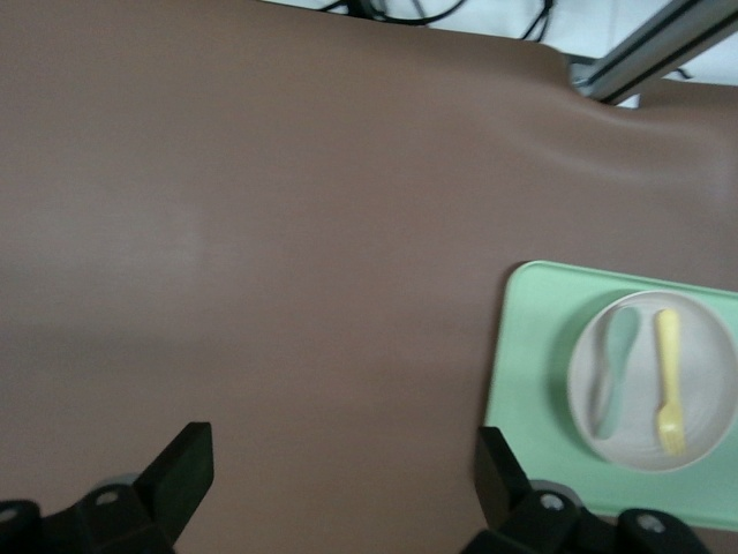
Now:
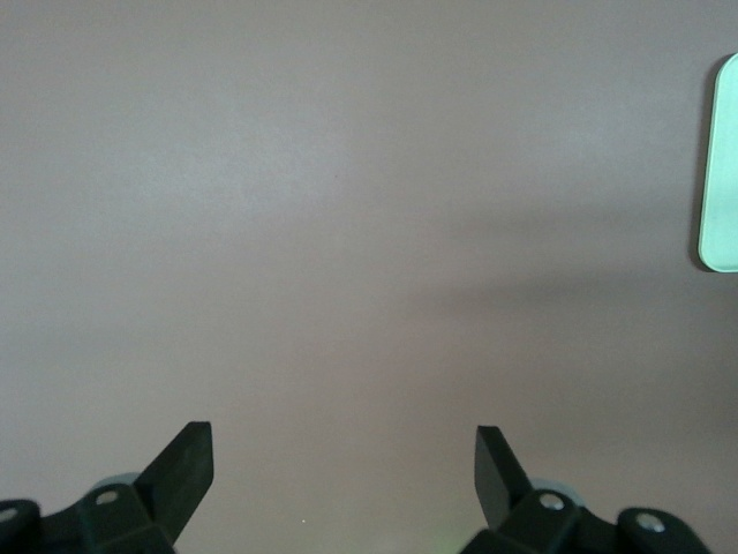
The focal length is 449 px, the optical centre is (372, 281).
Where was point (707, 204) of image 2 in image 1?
[490, 419]
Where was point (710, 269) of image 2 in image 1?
hidden
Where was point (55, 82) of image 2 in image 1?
out of view
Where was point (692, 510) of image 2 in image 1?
out of view
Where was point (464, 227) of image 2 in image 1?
[203, 395]
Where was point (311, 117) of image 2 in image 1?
[39, 226]
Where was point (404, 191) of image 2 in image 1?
[136, 336]
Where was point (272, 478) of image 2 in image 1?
out of view
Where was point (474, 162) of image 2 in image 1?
[228, 319]
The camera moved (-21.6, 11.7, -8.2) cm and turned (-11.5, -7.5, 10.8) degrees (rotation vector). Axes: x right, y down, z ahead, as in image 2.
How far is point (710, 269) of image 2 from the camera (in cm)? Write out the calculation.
Match in image 1: hidden, so can't triangulate
Depth ≈ 57.9 cm
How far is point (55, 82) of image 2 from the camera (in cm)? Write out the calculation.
Match in image 1: out of view, so can't triangulate
Depth ≈ 56.1 cm
